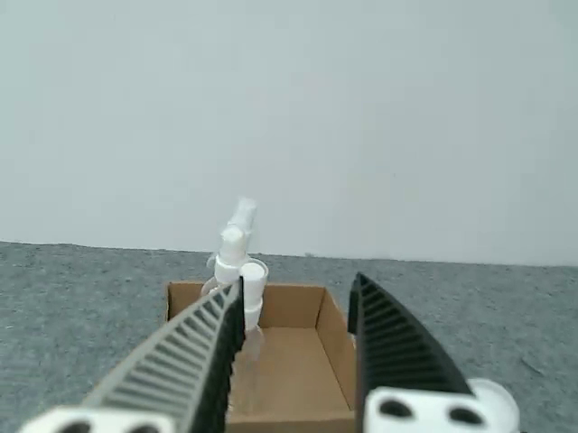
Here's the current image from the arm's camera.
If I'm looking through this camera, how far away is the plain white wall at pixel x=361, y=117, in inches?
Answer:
19.3 in
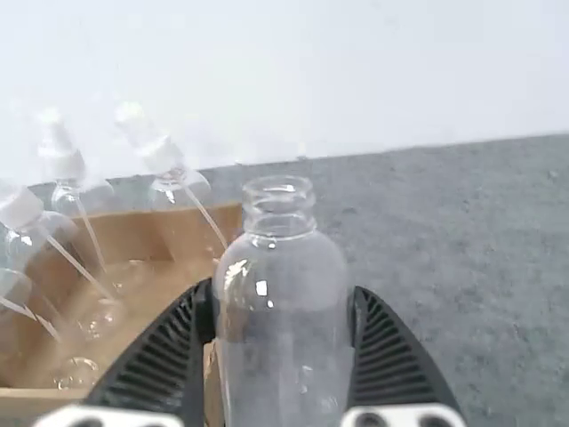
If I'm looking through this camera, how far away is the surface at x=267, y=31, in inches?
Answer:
14.4 in
